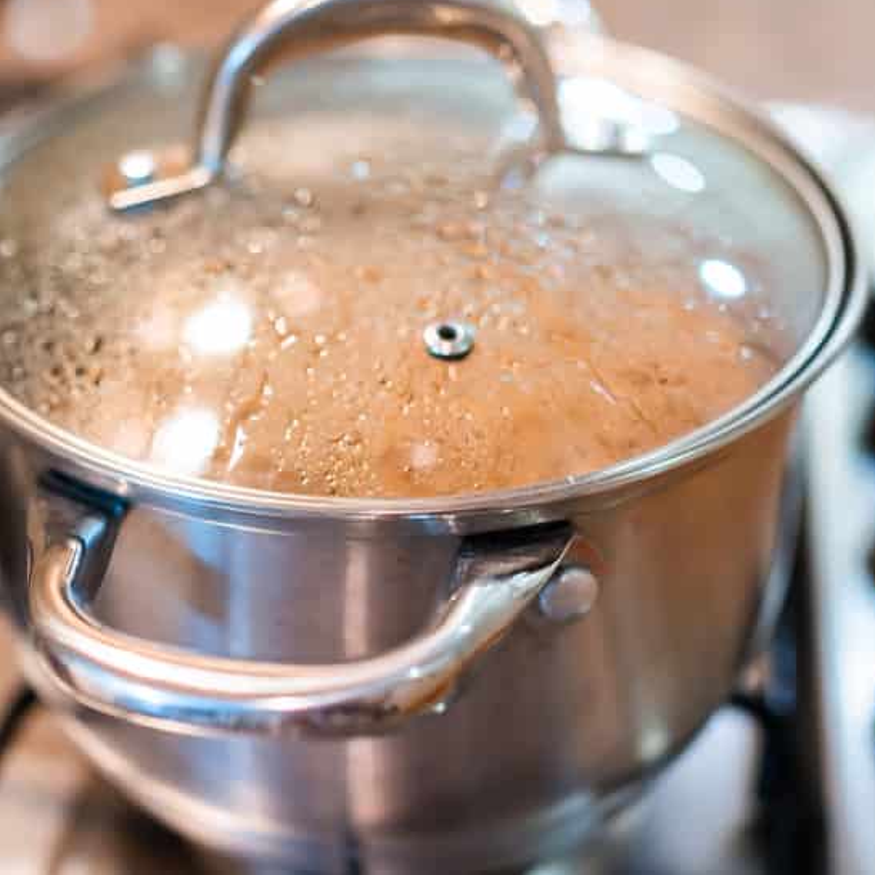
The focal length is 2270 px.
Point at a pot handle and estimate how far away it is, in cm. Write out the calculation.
Position in the image: (279, 686)
Opposite edges: (47, 661), (510, 628)
Span in the image = √((510 − 47)² + (661 − 628)²) = 464 px
Physical span ≈ 8.7 cm
Depth = focal length × physical span / span in the image = 2270 × 8.7 / 464 = 42.6 cm
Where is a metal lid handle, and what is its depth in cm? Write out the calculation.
Position in the image: (359, 21)
Opposite edges: (111, 195), (517, 8)
Span in the image = √((517 − 111)² + (195 − 8)²) = 447 px
Physical span ≈ 10.1 cm
Depth = focal length × physical span / span in the image = 2270 × 10.1 / 447 = 51.3 cm
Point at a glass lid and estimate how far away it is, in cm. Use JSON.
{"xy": [386, 256], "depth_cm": 51.3}
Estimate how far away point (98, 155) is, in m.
0.562
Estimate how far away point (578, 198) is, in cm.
53.2
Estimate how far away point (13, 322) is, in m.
0.512
